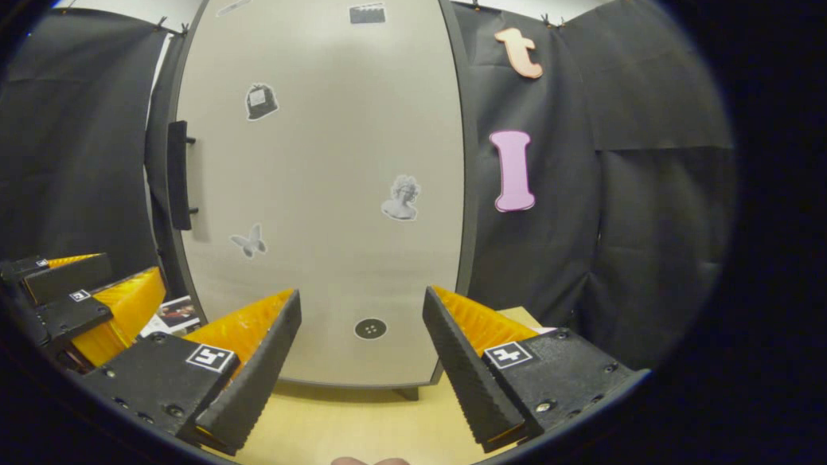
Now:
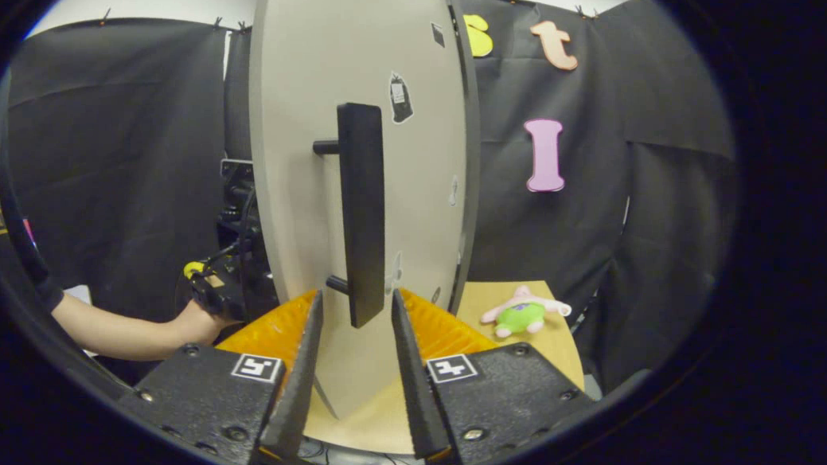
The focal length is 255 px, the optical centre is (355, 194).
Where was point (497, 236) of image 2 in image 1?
hidden
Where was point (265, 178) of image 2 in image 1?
moved
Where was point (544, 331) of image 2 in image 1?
hidden
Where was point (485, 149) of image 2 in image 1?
hidden
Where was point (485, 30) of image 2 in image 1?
hidden
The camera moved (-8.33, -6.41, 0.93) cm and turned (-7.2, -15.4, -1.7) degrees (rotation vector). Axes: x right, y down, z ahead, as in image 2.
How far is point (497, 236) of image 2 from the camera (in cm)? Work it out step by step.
Same point in image 1: hidden, so can't triangulate
Depth ≈ 85.9 cm
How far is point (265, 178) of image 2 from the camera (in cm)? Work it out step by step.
Same point in image 1: it moved, so can't triangulate
Depth ≈ 12.9 cm
